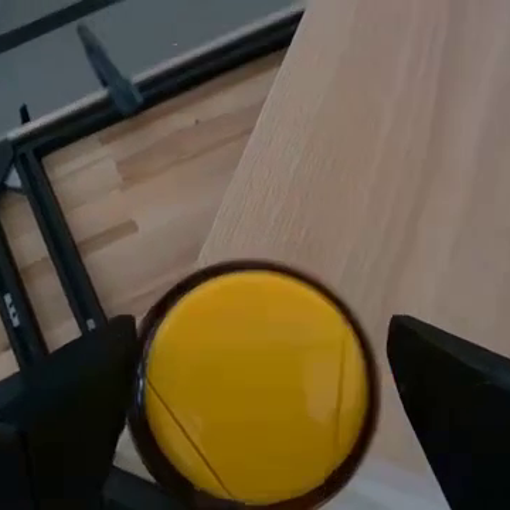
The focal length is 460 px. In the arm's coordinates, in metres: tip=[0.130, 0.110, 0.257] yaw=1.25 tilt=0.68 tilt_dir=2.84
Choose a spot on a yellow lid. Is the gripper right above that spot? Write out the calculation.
Yellow lid: at (258, 383)
Spot straight below the gripper: (267, 339)
Offset right in the image ≈ -0.003 m
Offset up in the image ≈ -0.012 m
Image right, in the arm's axes = (cos(yaw), sin(yaw)) = (cos(1.25), sin(1.25)) = (0.315, 0.949)
Image up, in the arm's axes = (-sin(yaw), cos(yaw)) = (-0.949, 0.315)
Move = offset right · image right + offset up · image up = -0.003 · (0.315, 0.949) + (-0.012) · (-0.949, 0.315) = (0.010, -0.007) m
New position = tip + move = (0.130, 0.110) + (0.010, -0.007) = (0.140, 0.103) m
Distance to move = √(0.010² + (-0.007)²) = 0.012 m
Lined up (within 0.02 m)? 0.012 < 0.02, so yes
